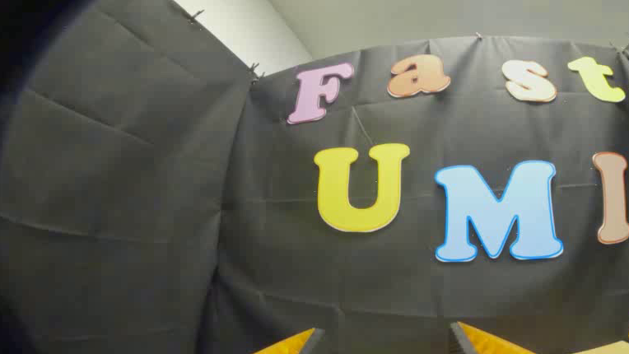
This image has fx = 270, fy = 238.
I need to know which of the spot at pixel <233, 273> and the spot at pixel <443, 209> is farther from the camera.
[A] the spot at pixel <443, 209>
[B] the spot at pixel <233, 273>
Answer: B
I need to know which of the spot at pixel <519, 170> and the spot at pixel <177, 249> is farther from the camera.
[A] the spot at pixel <177, 249>
[B] the spot at pixel <519, 170>
Answer: A
what is distance of the spot at pixel <515, 211> to the camera
[A] 28.9 cm
[B] 55.8 cm
Answer: B
Between the spot at pixel <519, 170> and the spot at pixel <472, 303>, how far is it?
[A] 46.2 cm
[B] 26.7 cm
Answer: A
What's the range from the camera to the spot at pixel <472, 303>?
[A] 36.8 cm
[B] 54.1 cm
[C] 79.6 cm
[D] 117.0 cm
Answer: B
From where this photo was taken, how far away is the spot at pixel <583, 331>?
[A] 30.6 cm
[B] 60.6 cm
[C] 120.1 cm
Answer: A
